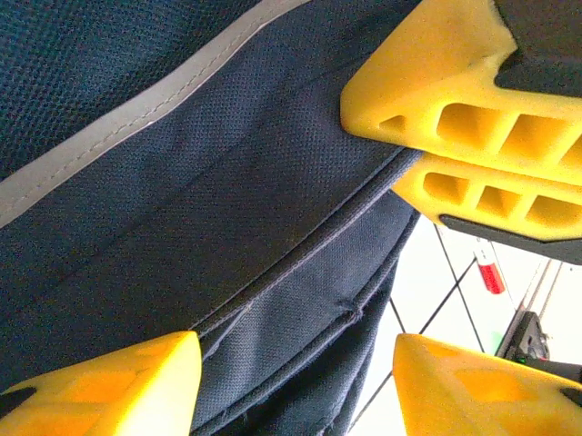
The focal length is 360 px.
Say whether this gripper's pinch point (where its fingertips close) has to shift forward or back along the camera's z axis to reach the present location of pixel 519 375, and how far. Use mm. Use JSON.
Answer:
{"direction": "back", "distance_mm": 25}

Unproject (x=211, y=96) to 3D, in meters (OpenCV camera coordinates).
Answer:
(-0.025, -0.039, 0.113)

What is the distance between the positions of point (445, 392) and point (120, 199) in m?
0.10

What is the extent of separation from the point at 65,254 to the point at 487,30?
11.7cm

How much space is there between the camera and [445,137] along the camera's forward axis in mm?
75

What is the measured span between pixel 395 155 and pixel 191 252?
61 millimetres

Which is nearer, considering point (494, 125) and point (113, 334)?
point (494, 125)

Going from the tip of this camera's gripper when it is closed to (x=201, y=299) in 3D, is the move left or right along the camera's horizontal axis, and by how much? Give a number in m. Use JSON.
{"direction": "left", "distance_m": 0.025}

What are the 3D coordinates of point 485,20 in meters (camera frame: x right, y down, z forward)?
(0.036, -0.036, 0.065)

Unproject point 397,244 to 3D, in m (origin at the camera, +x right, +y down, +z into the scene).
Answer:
(0.044, 0.010, 0.144)

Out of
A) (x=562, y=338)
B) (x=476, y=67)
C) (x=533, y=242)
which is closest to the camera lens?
(x=476, y=67)

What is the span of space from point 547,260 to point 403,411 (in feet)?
1.87

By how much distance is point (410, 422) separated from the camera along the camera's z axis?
0.272 ft

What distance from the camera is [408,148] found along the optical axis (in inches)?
3.26

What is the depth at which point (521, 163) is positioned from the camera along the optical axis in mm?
71

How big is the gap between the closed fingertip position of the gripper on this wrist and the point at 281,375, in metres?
0.03

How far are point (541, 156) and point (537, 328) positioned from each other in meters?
0.48

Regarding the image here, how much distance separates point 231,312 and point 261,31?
0.09m

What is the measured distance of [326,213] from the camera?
8.6 centimetres

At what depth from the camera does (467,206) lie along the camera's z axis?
0.291 ft

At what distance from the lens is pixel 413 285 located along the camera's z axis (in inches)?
12.06

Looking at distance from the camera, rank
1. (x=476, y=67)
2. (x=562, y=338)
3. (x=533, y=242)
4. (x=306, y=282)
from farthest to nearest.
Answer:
(x=562, y=338) > (x=306, y=282) > (x=533, y=242) > (x=476, y=67)

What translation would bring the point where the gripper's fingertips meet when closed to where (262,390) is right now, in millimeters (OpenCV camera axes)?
(-10, 22, 24)

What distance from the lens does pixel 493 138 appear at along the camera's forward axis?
0.229ft

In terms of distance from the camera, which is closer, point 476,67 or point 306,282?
point 476,67

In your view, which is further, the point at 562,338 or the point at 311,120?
the point at 562,338

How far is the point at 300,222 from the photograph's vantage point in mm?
90
